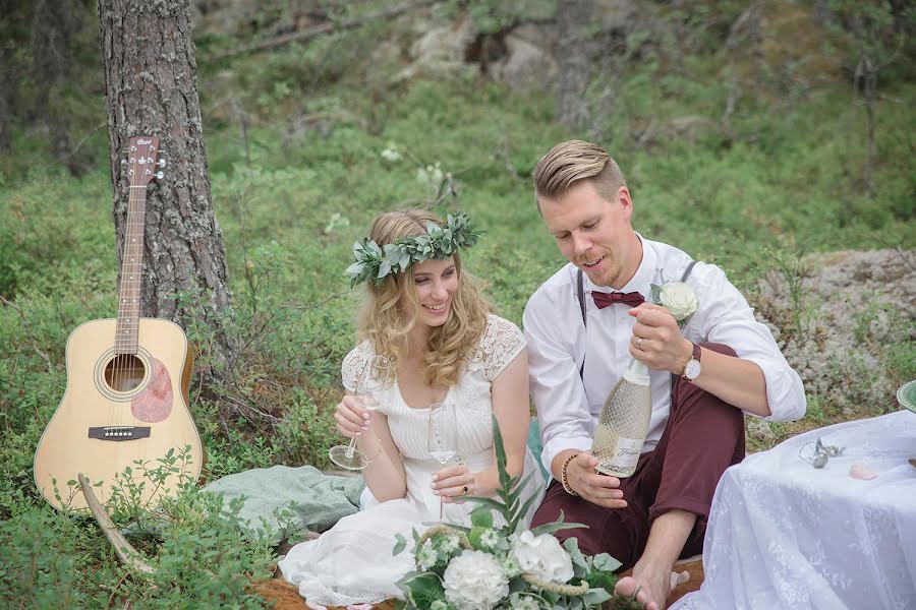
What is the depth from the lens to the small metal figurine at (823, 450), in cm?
247.5
